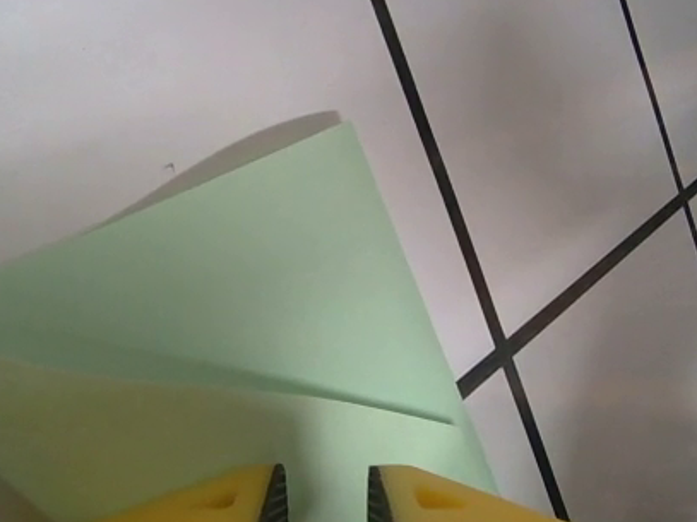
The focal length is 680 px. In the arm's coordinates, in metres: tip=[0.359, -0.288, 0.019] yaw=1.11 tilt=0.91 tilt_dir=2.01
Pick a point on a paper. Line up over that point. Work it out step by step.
Paper: at (201, 296)
Going straight down, the gripper lands at: (286, 487)
Offset right in the image ≈ -0.016 m
Offset up in the image ≈ 0.027 m
Image right, in the arm's axes = (cos(yaw), sin(yaw)) = (cos(1.11), sin(1.11)) = (0.445, 0.896)
Image up, in the arm's axes = (-sin(yaw), cos(yaw)) = (-0.896, 0.445)
Move = offset right × image right + offset up × image up = -0.016 × (0.445, 0.896) + 0.027 × (-0.896, 0.445) = (-0.031, -0.002) m
Target = tip + move = (0.359, -0.288) + (-0.031, -0.002) = (0.328, -0.290) m
Length of the move = √((-0.031)² + (-0.002)²) = 0.031 m
Already lined up (within 0.02 m)? 0.031 ≥ 0.02, so no
